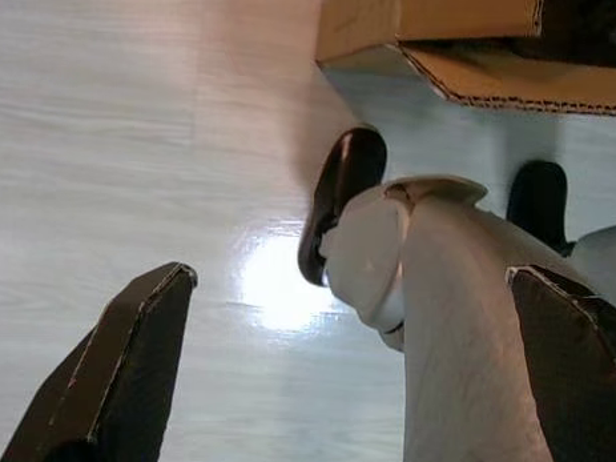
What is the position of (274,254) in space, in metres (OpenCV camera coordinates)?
(-0.039, 0.028, 0.641)

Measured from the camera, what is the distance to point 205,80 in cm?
58.0

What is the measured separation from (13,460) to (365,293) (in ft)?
0.908

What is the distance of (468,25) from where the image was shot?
259 mm

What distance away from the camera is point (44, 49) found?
21.97 inches

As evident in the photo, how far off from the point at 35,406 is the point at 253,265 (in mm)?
571

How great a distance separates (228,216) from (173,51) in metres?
0.186

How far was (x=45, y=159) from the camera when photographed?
1.925ft

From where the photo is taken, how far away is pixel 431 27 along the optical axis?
0.287 m

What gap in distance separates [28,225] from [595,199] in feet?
2.180

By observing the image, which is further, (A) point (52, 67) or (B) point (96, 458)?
(A) point (52, 67)

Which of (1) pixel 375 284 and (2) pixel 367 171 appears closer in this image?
(1) pixel 375 284

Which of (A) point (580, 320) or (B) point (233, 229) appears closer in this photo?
(A) point (580, 320)

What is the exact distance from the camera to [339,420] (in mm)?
715

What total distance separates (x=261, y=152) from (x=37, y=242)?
10.63 inches

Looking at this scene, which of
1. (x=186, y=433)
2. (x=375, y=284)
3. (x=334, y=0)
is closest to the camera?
(x=375, y=284)

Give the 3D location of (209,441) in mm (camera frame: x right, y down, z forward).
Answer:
(-127, 271, 703)

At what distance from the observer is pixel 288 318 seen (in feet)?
2.185

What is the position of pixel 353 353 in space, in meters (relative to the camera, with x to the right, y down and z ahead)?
(0.057, 0.155, 0.689)

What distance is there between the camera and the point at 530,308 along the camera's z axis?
0.103 meters

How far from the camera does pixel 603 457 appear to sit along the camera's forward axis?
7.9cm

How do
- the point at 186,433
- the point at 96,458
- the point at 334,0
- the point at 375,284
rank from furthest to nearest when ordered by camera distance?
the point at 186,433 > the point at 334,0 > the point at 375,284 > the point at 96,458

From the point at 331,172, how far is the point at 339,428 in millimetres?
343
